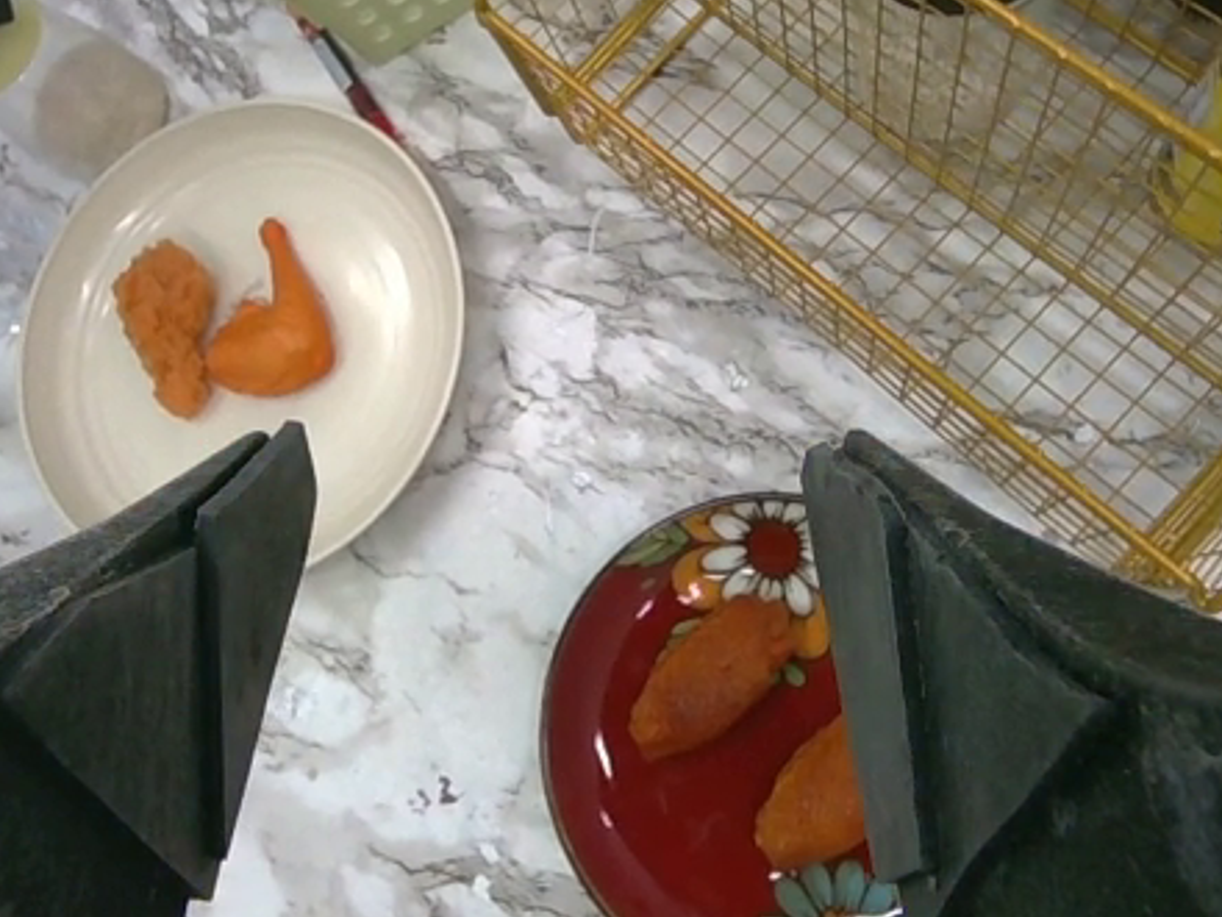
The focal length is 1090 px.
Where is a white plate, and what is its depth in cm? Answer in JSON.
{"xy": [359, 209], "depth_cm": 45.8}
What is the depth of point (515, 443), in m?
0.420
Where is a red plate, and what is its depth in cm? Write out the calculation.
Pixel: (656, 835)
Edge pixels: (549, 807), (807, 738)
Size in the image = sqrt((807 - 549)^2 + (807 - 738)^2) = 267 px
Real size: about 8.9 cm
Distance = focal length * real size / size in the image = 1090 * 8.9 / 267 = 36.3 cm
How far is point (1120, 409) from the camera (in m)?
0.370
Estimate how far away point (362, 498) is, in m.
0.425
